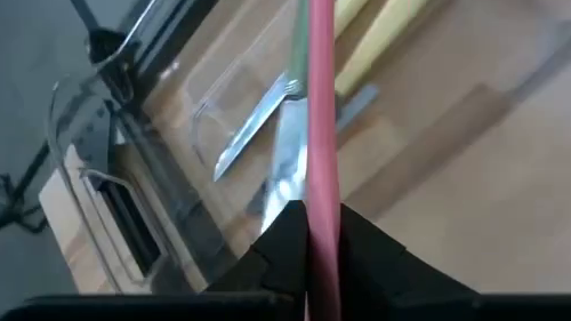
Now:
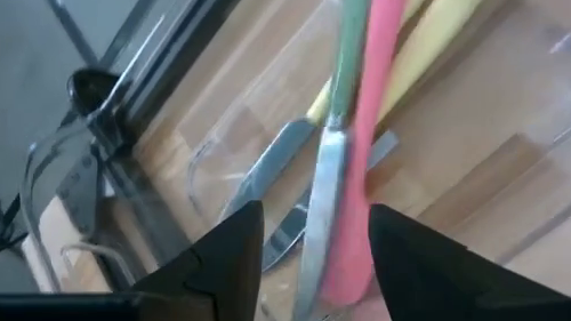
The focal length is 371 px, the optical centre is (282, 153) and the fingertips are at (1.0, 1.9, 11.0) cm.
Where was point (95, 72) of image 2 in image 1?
[108, 32]
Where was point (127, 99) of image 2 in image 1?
[137, 59]
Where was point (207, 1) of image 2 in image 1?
out of view
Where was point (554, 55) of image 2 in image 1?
[522, 13]
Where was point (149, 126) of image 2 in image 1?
[158, 82]
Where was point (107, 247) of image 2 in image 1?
[120, 180]
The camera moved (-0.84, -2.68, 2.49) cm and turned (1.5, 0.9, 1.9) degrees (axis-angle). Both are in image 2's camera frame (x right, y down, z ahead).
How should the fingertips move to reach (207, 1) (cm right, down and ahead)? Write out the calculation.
In image 1: out of view, so can't triangulate
Depth by eye ≈ 24.9 cm
Right of the camera = (x − centre x) × depth ÷ focal length = (207 − 282) × 24.9 ÷ 371 = -5.0 cm
Down from the camera = (y − centre y) × depth ÷ focal length = (1 − 153) × 24.9 ÷ 371 = -10.2 cm
Offset = (right, down, depth) − fingertips = (-5.0, -10.2, 24.9) − (1.0, 1.9, 11.0) = (-6.0, -12.1, 13.9) cm
Would the fingertips close on that exact spot? no
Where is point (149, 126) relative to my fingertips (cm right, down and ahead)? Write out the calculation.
In image 1: (158, 82)
Lens distortion: small
Without the rotation = (158, 82) rotated by (-1.5, -0.9, -1.9) degrees = (150, 96)
Disparity in y = 96 − 126 = -30 px
Pixels from centre = 96 − 153 = -57 px
Depth = (focal length × move down − pixels from centre × move ahead) ÷ disparity = (371 × (-2.68) − (-57) × 2.49) ÷ (-30) = (-994.28 − (-141.93)) ÷ (-30) = -852.35 ÷ (-30) = 28.4 cm
Right of the camera = (x − centre x) × depth ÷ focal length = (149 − 282) × 28.4 ÷ 371 = -10.2 cm
Down from the camera = (y − centre y) × depth ÷ focal length = (126 − 153) × 28.4 ÷ 371 = -2.1 cm
Offset = (right, down, depth) − fingertips = (-10.2, -2.1, 28.4) − (1.0, 1.9, 11.0) = (-11.2, -4.0, 17.4) cm
Would the fingertips close on that exact spot? no
